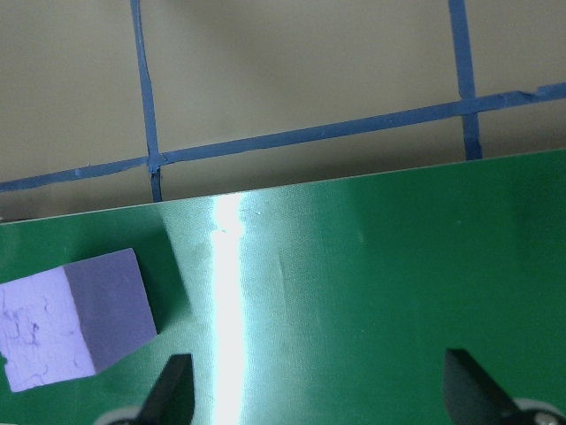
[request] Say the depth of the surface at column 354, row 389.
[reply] 9.2 in.
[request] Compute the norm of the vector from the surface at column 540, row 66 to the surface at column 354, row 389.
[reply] 9.2 in.
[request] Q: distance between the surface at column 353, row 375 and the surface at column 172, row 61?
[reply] 10.7 in.
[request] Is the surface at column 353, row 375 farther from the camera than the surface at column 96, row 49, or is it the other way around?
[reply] The surface at column 96, row 49.
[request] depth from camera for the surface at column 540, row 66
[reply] 10.3 in.
